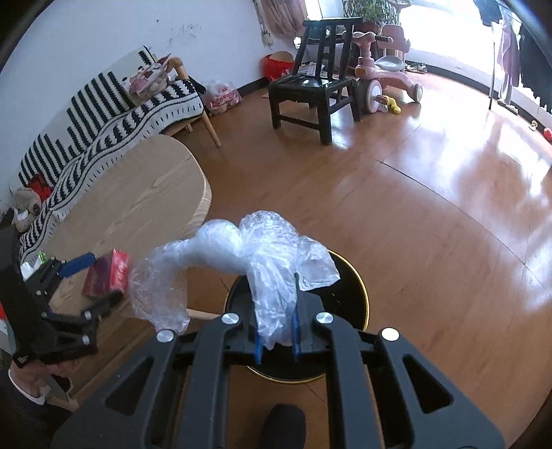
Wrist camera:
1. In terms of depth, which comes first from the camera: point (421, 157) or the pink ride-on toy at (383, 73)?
Should be point (421, 157).
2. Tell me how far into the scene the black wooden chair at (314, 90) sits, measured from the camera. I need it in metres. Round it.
That's 0.81 metres.
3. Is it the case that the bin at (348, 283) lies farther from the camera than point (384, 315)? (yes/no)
No
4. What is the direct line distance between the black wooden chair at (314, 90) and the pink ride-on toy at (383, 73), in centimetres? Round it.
Approximately 58 centimetres.
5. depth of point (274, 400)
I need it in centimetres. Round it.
About 42 centimetres.
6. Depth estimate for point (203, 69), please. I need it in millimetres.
The camera is 1411 millimetres from point (203, 69).
